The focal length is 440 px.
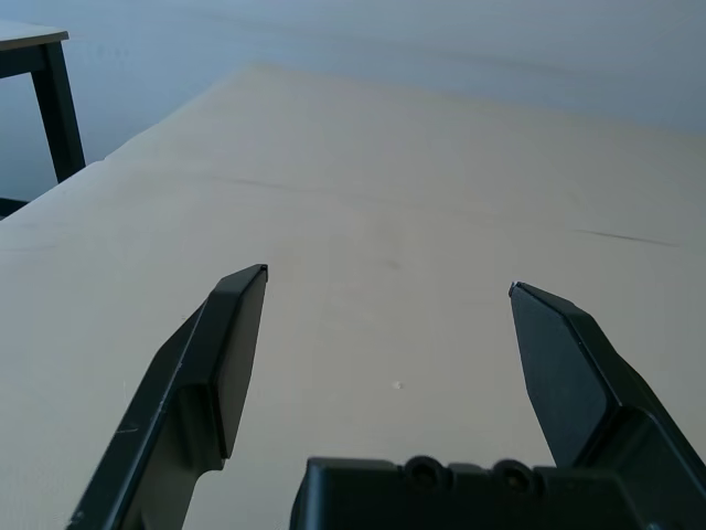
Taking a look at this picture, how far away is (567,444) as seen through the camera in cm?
9.2

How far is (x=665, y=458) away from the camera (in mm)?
72

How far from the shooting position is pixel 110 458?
0.204ft

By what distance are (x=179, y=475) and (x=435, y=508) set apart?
0.152 ft

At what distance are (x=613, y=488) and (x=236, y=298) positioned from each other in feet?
0.254

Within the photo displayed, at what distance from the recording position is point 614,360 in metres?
0.088

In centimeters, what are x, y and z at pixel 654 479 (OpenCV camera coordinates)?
(5.2, 3.6, 7.4)

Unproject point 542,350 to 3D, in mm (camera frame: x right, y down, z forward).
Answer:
(47, 21, 108)

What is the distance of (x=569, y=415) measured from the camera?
9.3 cm

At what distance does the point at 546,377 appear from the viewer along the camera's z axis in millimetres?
105

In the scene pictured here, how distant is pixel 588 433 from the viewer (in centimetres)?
8.5

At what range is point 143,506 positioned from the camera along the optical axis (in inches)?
2.44

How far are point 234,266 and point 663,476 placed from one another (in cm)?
26.9

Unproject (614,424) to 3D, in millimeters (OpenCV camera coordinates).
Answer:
(49, 29, 80)

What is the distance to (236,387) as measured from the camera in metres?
0.095
